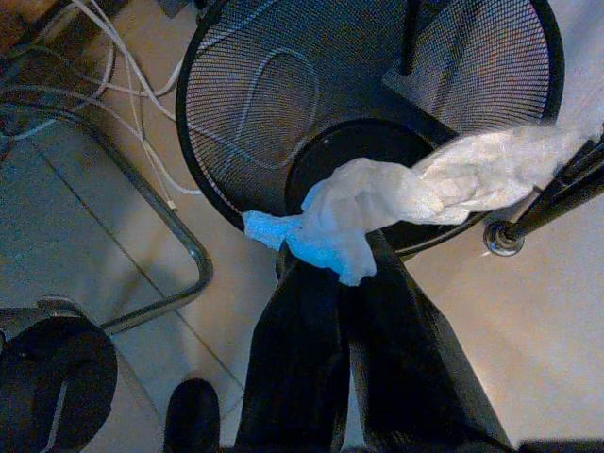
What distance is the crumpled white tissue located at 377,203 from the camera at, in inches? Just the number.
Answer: 3.0
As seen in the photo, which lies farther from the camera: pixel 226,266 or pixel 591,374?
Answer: pixel 226,266
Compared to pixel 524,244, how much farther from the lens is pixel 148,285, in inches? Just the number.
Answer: 3.2
